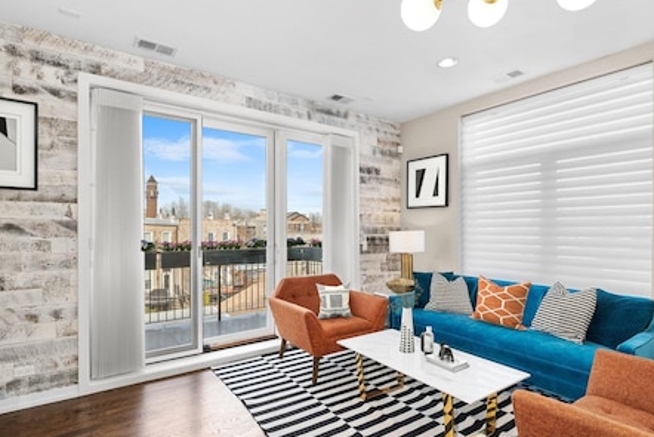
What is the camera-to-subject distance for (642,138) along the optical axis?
3.04 m

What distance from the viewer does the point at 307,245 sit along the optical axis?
179 inches

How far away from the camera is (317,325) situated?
10.1 feet

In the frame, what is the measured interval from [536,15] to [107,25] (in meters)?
3.06

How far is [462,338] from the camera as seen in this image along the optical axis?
323 cm

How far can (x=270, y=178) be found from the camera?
4303 millimetres

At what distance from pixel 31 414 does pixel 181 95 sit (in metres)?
2.76

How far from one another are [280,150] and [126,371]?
8.53ft

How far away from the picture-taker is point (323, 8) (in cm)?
257

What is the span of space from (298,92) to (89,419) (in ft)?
11.3

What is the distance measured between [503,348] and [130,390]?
9.91 feet

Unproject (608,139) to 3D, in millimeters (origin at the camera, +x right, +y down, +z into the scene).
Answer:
(2506, -693, 3242)

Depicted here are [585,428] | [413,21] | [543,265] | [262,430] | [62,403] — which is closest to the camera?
[585,428]

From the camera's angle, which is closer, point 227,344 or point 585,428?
point 585,428

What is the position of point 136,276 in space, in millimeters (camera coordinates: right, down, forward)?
(-1611, 496, 3267)

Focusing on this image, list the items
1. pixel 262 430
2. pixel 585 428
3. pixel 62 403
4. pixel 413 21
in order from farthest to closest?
pixel 62 403
pixel 262 430
pixel 413 21
pixel 585 428

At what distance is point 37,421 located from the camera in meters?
2.62

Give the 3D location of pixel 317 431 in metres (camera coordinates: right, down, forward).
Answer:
(-0.05, 1.36, 2.38)

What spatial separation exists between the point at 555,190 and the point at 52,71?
14.7 feet

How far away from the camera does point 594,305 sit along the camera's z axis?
278 cm

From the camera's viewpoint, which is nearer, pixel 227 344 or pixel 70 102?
pixel 70 102

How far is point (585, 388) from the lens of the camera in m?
2.43

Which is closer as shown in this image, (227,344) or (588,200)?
(588,200)
